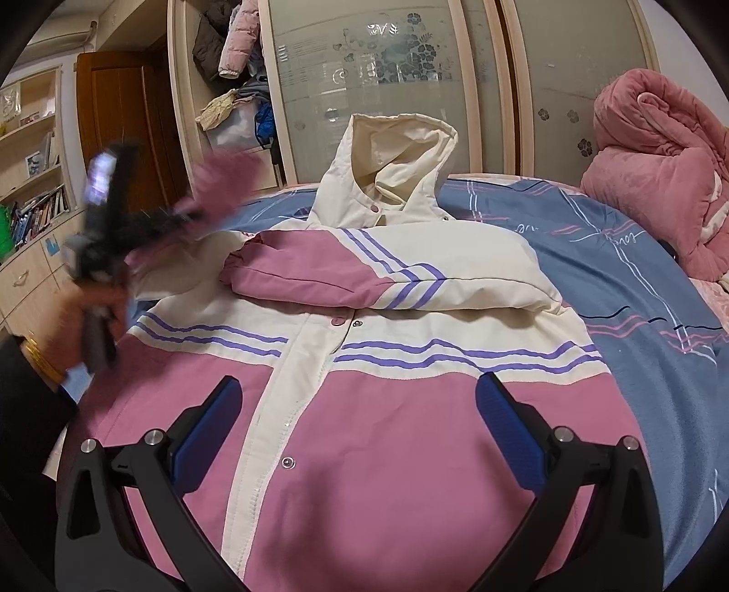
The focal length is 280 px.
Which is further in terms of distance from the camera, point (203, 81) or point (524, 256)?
point (203, 81)

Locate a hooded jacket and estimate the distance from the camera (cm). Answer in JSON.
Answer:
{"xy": [410, 433], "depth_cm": 16.7}

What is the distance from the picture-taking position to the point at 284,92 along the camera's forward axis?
0.911m

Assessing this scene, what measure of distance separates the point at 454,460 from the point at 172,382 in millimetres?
245

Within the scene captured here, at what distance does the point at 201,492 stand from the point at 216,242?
1.105ft

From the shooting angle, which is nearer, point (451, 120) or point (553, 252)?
point (553, 252)

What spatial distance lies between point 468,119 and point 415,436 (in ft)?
3.561

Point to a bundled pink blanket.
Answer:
(661, 173)

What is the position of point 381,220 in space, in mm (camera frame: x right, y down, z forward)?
(37, -140, 499)

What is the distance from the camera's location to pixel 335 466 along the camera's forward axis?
6.09 inches

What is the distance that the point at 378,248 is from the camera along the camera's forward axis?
378 millimetres

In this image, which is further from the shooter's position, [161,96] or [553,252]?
[161,96]

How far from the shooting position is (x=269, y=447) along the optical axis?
171 millimetres

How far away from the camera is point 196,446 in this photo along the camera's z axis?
0.224 ft

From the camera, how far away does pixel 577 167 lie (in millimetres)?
816

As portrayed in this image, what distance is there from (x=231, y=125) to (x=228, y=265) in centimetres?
118.5

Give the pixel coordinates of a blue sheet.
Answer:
[615,273]

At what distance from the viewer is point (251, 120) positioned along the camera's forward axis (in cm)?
106.5

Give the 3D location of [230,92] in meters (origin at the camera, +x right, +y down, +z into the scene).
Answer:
(-0.653, -1.024, 1.008)

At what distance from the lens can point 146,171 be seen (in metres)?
1.526
